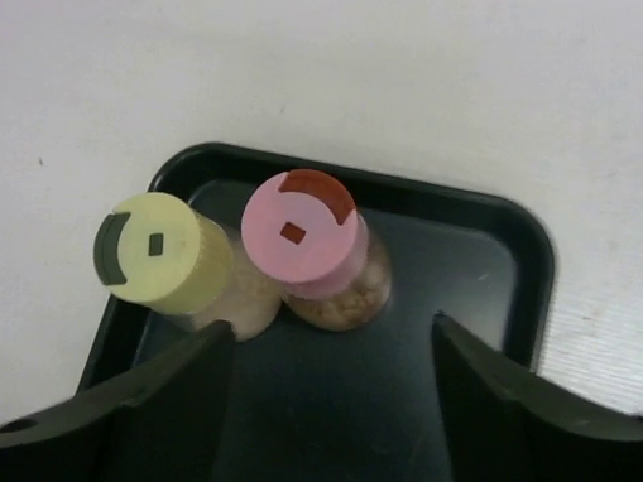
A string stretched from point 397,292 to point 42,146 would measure 26.9 centimetres.
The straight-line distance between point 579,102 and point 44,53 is 37.7 centimetres.
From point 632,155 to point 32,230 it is 38.6 centimetres.
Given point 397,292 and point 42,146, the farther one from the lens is point 42,146.
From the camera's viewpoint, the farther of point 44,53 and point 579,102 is point 44,53.
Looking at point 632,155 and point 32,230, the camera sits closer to point 632,155.
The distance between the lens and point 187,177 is 31.9 centimetres.
